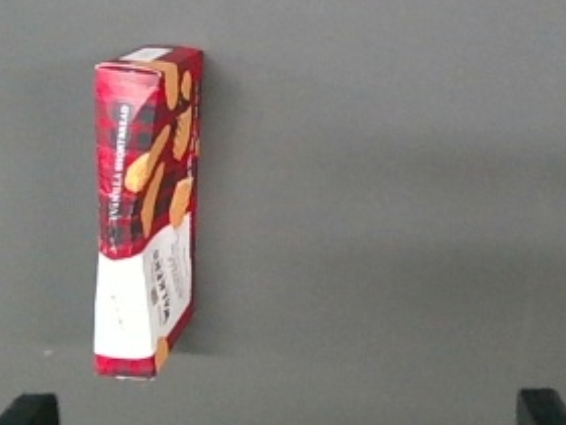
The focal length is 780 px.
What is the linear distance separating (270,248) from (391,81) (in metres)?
0.149

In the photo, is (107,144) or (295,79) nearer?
(107,144)

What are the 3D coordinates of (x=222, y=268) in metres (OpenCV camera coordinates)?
(-0.043, 0.040, 0.581)

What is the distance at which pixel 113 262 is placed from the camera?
19.83 inches

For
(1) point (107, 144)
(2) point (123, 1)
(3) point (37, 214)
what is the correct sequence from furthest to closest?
(3) point (37, 214), (2) point (123, 1), (1) point (107, 144)

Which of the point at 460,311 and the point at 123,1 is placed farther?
the point at 460,311

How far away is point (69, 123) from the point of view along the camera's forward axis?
1.800 feet

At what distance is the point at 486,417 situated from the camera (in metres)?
0.628

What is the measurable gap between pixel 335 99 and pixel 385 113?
0.036 metres

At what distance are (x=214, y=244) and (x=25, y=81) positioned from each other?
0.173m

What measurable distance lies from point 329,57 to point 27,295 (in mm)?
284

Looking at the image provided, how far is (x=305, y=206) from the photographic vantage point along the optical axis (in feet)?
1.836

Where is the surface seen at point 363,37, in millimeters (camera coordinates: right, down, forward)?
(54, -118, 515)

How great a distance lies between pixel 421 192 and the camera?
0.550 meters

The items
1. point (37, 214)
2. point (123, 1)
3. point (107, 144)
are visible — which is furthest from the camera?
point (37, 214)

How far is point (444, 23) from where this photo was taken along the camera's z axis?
50.8cm

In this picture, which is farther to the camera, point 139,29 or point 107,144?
point 139,29

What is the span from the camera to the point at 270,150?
21.51 inches

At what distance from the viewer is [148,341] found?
20.24 inches

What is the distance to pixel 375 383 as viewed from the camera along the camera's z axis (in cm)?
60.6

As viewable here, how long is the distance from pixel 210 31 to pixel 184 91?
0.057 m

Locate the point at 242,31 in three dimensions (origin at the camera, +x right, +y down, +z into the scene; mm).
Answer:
(-27, -122, 519)

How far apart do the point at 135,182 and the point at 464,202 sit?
23.4 centimetres
